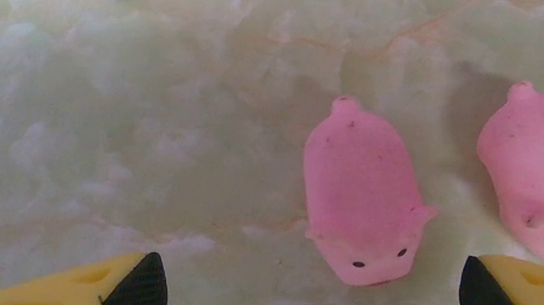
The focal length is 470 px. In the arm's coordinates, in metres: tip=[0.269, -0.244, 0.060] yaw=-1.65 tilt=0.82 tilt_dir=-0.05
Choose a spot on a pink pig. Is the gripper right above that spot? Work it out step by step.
Pink pig: at (368, 213)
Where the gripper would land: (318, 249)
Gap right in the image ≈ 0.013 m
Gap up in the image ≈ 0.009 m
Image right, in the arm's axes = (cos(yaw), sin(yaw)) = (cos(-1.65), sin(-1.65)) = (-0.079, -0.997)
Image up, in the arm's axes = (-sin(yaw), cos(yaw)) = (0.997, -0.079)
Move = gap right × image right + gap up × image up = 0.013 × (-0.079, -0.997) + 0.009 × (0.997, -0.079) = (0.008, -0.014) m
New position = tip + move = (0.269, -0.244) + (0.008, -0.014) = (0.277, -0.258) m
Distance to move = √(0.008² + (-0.014)²) = 0.016 m
Lined up (within 0.02 m)? 0.016 < 0.02, so yes
